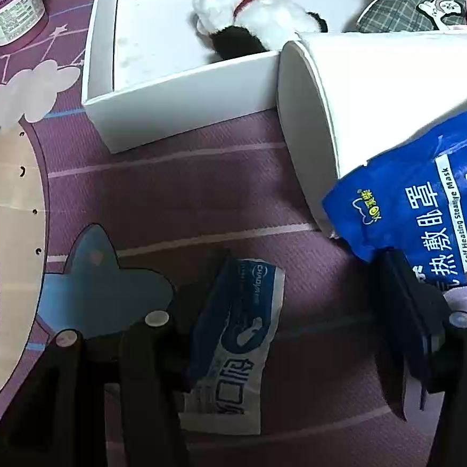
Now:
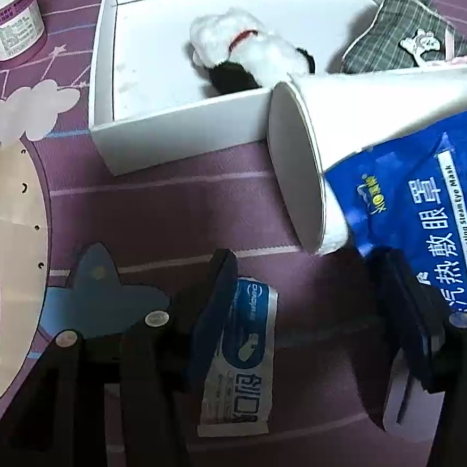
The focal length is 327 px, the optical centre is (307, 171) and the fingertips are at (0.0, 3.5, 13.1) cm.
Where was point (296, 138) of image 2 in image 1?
[307, 101]
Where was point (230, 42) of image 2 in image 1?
[235, 6]
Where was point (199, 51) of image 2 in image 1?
[202, 19]
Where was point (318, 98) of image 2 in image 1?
[330, 57]
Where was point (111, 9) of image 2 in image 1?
out of view
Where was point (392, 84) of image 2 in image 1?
[411, 43]
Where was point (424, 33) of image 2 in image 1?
out of view
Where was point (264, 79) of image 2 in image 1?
[272, 42]
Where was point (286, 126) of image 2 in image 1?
[297, 91]
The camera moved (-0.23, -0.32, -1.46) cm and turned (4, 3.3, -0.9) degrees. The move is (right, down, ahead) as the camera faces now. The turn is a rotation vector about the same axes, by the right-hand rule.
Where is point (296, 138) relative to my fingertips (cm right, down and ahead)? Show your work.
In image 1: (307, 101)
Lens distortion: small
Without the rotation = (307, 101) rotated by (-4, -3.3, 0.9) degrees = (289, 124)
Shift in y = 124 - 138 = -14 px
Pixels from centre = 124 - 171 = -47 px
Depth = (focal length × move down - pixels from centre × move ahead) / shift = (327 × (-0.32) - (-47) × (-1.46)) / (-14) = (-104.64 - 68.62) / (-14) = -173.26 / (-14) = 12.4 cm
Right of the camera = (x - centre x) × depth / focal length = (296 - 307) × 12.4 / 327 = -0.4 cm
Down from the camera = (y - centre y) × depth / focal length = (138 - 171) × 12.4 / 327 = -1.3 cm
From the fingertips = (right, down, depth) - fingertips = (-0.4, -1.3, 12.4) - (0.0, 3.5, 13.1) = (-0.4, -4.8, -0.7) cm
Is that point where the fingertips would close? no
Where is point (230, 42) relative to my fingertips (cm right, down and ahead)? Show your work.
In image 1: (235, 6)
Lens distortion: too large to triangulate
Depth ≈ 17.3 cm
Right of the camera ≈ -4.4 cm
Down from the camera ≈ -7.4 cm
From the fingertips = (right, down, depth) - fingertips = (-4.4, -7.4, 17.3) - (0.0, 3.5, 13.1) = (-4.4, -10.9, 4.2) cm
Is that point where the fingertips would close? no
